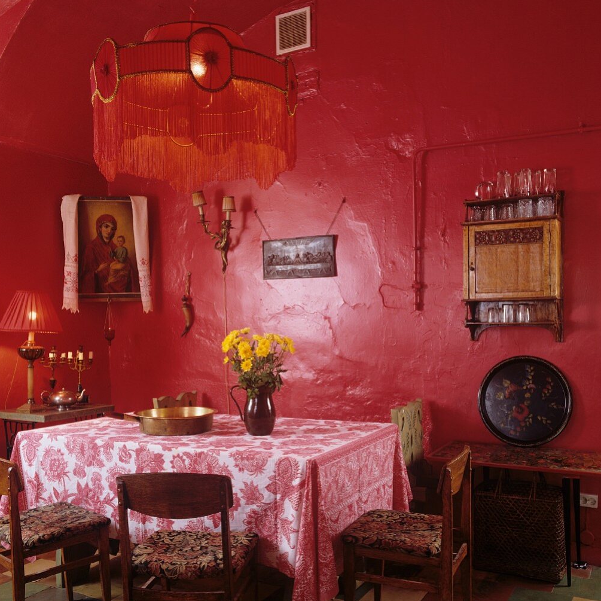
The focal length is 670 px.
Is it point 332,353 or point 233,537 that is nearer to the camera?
point 233,537

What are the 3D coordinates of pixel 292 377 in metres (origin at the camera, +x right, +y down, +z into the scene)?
(-0.06, 0.54, 4.74)

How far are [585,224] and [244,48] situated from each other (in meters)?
2.20

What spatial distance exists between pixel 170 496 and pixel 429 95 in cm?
305

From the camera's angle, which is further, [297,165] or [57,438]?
[297,165]

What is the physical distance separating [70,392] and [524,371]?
295cm

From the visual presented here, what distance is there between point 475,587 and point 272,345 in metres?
2.11

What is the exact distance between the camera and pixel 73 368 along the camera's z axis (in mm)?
4963

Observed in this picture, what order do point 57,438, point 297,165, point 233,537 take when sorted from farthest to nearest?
point 297,165 > point 57,438 > point 233,537

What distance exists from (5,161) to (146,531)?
289 centimetres

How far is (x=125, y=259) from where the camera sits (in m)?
5.20

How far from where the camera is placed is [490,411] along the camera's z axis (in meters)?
4.05

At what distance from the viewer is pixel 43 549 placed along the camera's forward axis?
2775 mm

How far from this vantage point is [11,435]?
4588 mm

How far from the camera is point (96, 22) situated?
432 centimetres

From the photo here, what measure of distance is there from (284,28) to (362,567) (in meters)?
3.59

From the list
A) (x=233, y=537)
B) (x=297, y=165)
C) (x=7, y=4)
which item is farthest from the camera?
(x=297, y=165)

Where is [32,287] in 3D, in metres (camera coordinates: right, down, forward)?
(-1.94, -0.10, 4.82)

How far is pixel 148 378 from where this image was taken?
17.5ft

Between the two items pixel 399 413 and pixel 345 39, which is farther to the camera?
pixel 345 39

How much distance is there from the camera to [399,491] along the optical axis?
3412 mm

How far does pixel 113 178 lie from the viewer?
3.11 m

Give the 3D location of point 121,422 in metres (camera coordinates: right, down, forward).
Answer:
(-0.98, 0.67, 3.64)
